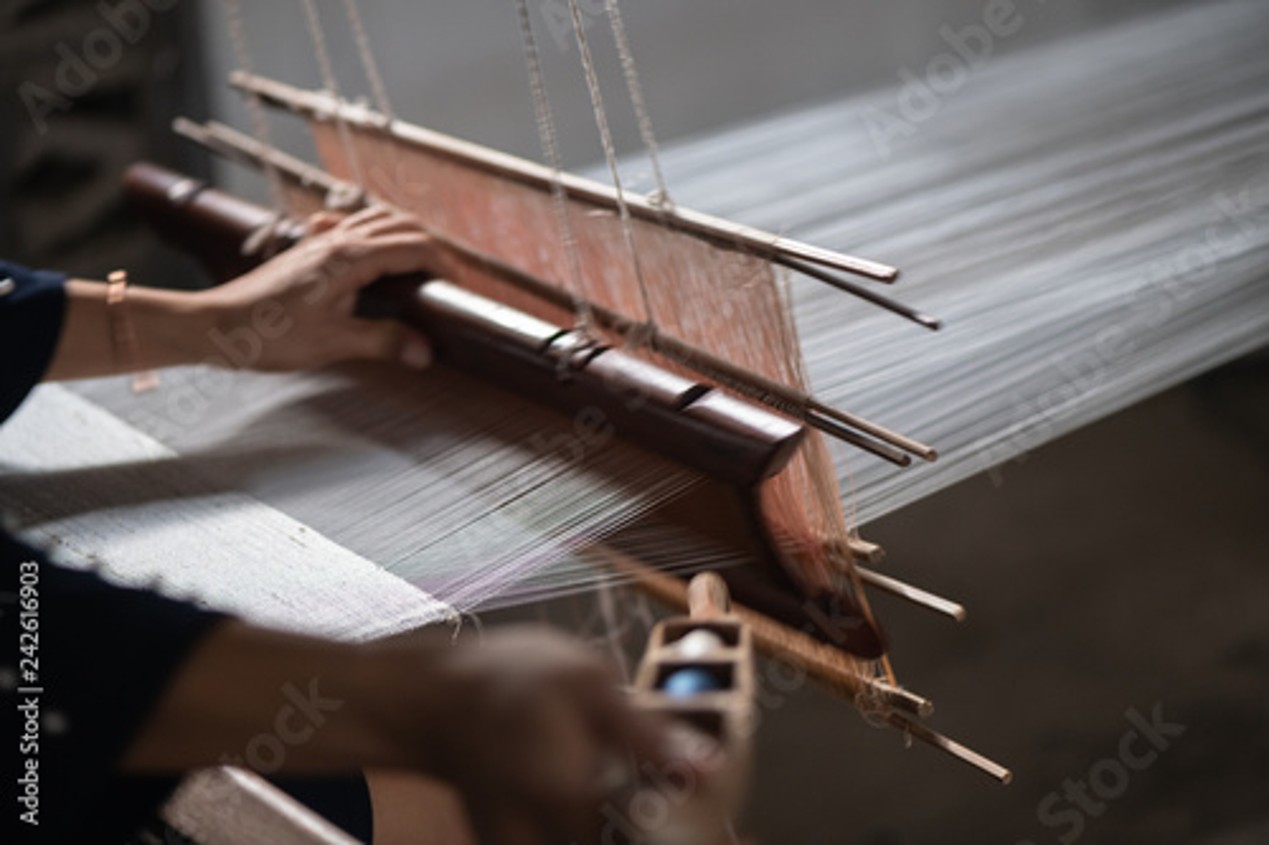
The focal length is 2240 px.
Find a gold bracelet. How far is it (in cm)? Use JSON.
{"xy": [125, 333], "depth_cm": 136.0}
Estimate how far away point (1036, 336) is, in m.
1.40
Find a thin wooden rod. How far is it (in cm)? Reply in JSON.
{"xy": [607, 315], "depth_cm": 131.4}
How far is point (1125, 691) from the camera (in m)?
1.64
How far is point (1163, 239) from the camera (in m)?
1.52
